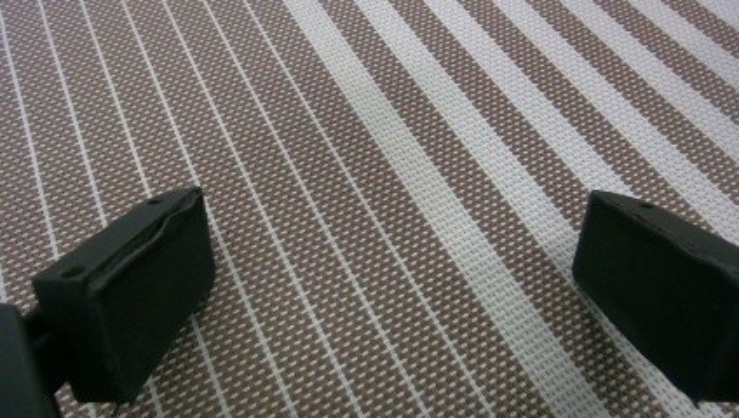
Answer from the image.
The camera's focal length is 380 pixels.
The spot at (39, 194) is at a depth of 10 cm.
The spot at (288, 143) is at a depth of 11 cm.
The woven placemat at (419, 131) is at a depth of 11 cm.
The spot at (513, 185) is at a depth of 11 cm.
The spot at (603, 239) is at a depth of 8 cm.
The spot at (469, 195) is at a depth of 10 cm.
